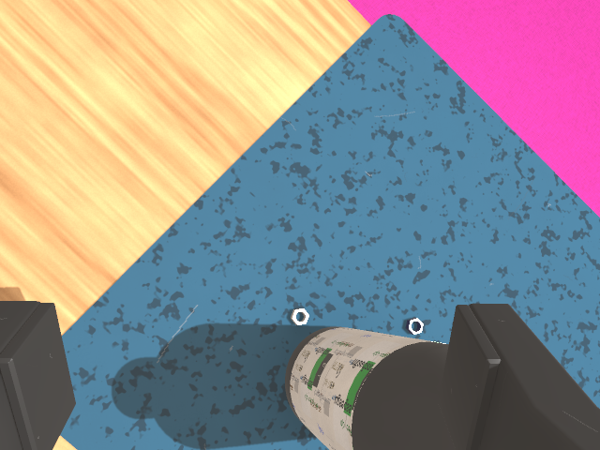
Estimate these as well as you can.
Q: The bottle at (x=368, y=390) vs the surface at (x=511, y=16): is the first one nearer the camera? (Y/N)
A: Y
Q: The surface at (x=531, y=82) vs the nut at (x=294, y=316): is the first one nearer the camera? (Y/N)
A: N
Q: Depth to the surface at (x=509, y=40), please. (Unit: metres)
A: around 1.368 m
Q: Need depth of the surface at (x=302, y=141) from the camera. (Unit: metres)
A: around 0.331 m
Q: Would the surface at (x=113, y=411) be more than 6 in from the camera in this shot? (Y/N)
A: Y
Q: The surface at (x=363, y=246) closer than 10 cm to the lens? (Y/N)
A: N
